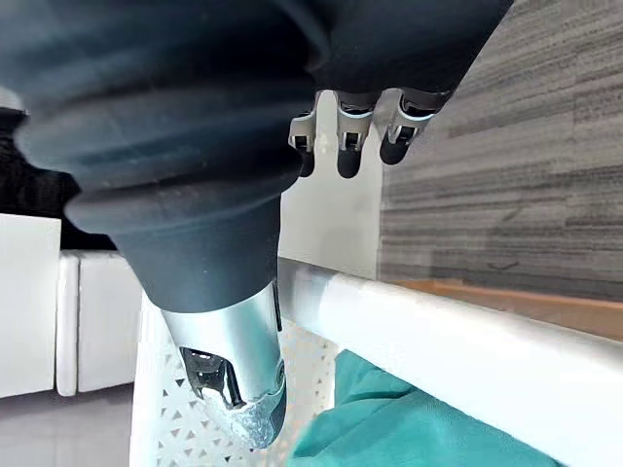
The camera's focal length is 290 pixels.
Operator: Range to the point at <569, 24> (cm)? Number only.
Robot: 49.1
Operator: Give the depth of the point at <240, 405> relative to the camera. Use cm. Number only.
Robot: 8.2
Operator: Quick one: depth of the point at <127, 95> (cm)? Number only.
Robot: 4.0
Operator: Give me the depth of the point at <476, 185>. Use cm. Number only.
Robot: 58.9
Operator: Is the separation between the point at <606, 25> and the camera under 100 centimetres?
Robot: Yes
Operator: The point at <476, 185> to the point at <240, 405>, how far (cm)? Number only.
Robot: 64.3
